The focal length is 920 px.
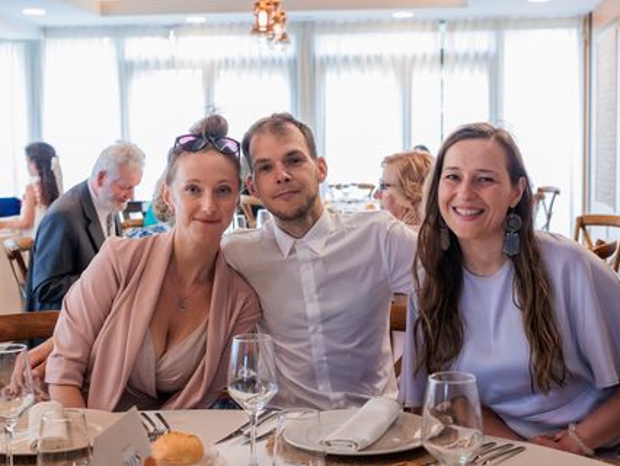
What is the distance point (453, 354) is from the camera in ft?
6.81

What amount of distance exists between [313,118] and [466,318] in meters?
9.68

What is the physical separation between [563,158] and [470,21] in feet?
6.68

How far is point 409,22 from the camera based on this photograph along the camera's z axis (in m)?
11.3

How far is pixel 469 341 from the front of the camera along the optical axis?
2078mm

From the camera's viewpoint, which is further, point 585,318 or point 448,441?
point 585,318

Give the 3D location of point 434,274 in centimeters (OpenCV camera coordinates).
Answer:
(29, 10, 214)

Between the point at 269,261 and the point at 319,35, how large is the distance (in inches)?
371

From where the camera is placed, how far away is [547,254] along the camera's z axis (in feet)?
6.77

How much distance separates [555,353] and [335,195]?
322 inches

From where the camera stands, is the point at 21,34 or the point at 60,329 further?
the point at 21,34

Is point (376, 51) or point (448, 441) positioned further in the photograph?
point (376, 51)

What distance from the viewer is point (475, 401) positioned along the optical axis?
1290mm

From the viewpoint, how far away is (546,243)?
2083 mm

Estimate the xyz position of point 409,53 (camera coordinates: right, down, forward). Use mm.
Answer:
(1246, -2246, 11393)

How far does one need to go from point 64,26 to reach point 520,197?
10682 mm

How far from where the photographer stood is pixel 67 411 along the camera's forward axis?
1.62m

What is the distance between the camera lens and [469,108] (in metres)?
11.4

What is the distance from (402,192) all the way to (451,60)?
7436mm

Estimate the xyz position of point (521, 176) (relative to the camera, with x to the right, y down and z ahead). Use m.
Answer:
(0.51, -0.13, 2.17)

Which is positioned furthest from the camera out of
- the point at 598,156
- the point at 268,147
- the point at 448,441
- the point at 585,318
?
the point at 598,156

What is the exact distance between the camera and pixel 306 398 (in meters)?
2.48

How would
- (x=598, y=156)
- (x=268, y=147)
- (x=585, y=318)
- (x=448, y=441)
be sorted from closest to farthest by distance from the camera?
(x=448, y=441), (x=585, y=318), (x=268, y=147), (x=598, y=156)
